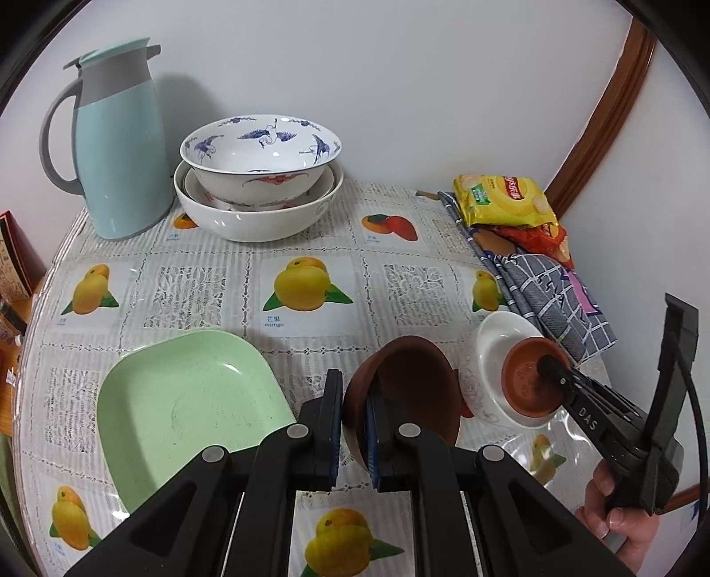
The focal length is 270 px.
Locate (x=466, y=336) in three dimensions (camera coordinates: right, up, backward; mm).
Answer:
(133, -32, -292)

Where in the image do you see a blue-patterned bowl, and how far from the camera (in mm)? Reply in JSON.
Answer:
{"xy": [262, 156], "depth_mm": 313}

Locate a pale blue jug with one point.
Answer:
[115, 156]

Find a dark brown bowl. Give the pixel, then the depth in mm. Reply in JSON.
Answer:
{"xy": [412, 391], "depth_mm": 129}

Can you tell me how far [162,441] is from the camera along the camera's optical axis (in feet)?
0.48

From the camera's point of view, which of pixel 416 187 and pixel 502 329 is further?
pixel 416 187

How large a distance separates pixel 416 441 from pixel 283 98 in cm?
40.9

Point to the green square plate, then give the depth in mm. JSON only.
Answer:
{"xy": [186, 399], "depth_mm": 170}

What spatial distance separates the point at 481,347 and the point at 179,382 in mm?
252

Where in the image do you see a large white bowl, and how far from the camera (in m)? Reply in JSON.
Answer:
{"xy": [257, 217], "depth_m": 0.221}

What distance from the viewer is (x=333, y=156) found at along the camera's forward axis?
0.24 meters

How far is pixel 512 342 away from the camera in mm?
249

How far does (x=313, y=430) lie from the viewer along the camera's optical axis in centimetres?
8.1

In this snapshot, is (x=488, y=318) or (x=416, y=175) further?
(x=416, y=175)

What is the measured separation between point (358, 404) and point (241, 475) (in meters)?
0.05

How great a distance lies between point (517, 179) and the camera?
1.232ft

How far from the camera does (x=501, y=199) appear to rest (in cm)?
37.4

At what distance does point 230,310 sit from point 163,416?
11.3cm

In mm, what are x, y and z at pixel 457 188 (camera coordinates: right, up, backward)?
(188, 211, -420)

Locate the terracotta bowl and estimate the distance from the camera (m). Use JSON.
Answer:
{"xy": [528, 381], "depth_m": 0.198}

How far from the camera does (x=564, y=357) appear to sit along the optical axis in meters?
0.19

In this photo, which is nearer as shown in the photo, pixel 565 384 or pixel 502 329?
pixel 565 384

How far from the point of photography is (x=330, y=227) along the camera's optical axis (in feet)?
1.09
